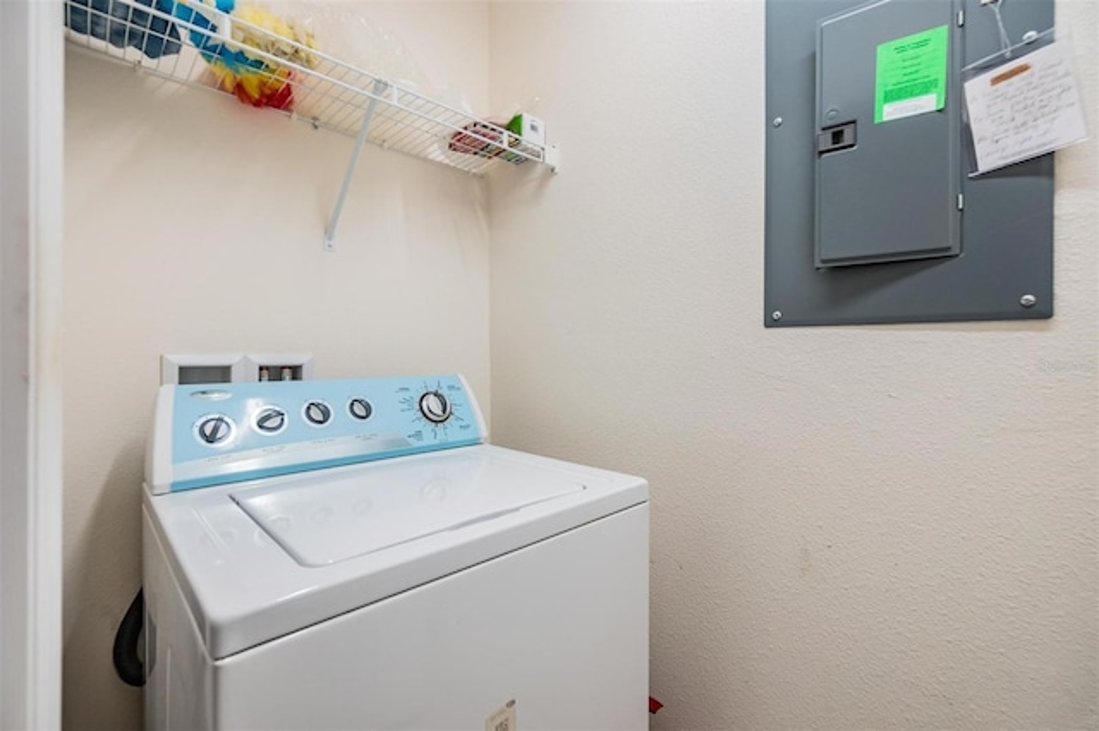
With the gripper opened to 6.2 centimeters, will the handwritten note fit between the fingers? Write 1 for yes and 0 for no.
0
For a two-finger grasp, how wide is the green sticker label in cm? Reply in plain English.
A grasp on the green sticker label requires a jaw opening of about 11.1 centimeters.
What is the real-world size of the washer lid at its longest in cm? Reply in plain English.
Physically, the washer lid is about 43.4 centimeters in length.
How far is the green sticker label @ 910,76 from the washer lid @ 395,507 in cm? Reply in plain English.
The washer lid @ 395,507 lies at a distance from the green sticker label @ 910,76 of about 94.0 centimeters.
